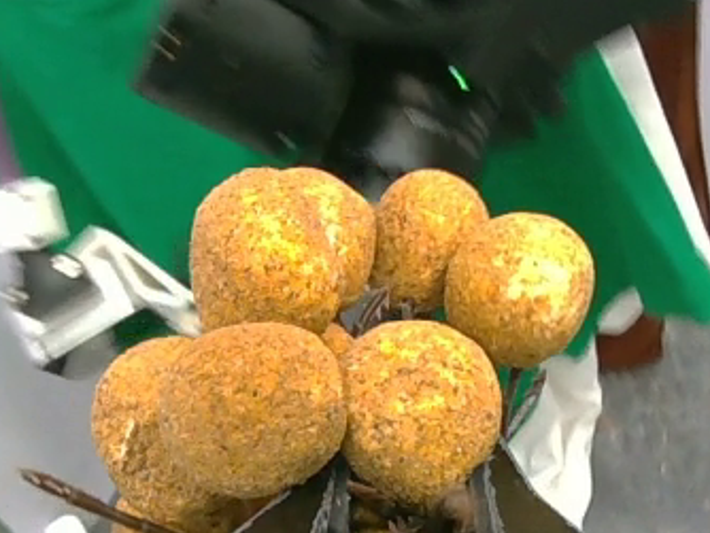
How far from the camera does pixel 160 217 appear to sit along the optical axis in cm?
52.0

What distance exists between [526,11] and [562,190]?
0.15m

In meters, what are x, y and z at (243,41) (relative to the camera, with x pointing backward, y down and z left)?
(-0.245, -0.063, 0.031)

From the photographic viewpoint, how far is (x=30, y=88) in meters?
0.50

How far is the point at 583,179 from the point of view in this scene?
0.36 metres

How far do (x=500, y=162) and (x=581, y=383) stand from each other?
209 mm

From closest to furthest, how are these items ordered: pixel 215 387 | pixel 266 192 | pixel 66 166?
pixel 215 387 → pixel 266 192 → pixel 66 166

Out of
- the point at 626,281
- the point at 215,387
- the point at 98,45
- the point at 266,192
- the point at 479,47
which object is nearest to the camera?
the point at 215,387

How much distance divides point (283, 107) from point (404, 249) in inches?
4.98

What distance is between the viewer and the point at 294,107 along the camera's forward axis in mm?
256

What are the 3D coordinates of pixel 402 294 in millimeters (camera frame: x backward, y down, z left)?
(-142, 5, -8)

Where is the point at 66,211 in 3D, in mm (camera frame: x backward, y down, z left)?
(-543, -34, 179)

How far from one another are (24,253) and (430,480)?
0.660ft

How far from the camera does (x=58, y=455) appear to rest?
0.72 metres

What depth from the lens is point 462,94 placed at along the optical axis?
0.870 ft

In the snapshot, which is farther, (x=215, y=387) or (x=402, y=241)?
(x=402, y=241)

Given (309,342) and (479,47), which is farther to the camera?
(479,47)

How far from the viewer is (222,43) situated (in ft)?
0.80

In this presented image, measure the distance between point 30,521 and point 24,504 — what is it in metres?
0.02

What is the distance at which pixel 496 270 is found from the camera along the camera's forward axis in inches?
4.79

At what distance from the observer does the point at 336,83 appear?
0.833 ft

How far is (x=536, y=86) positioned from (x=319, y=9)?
0.07m

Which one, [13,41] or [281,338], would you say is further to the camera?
[13,41]
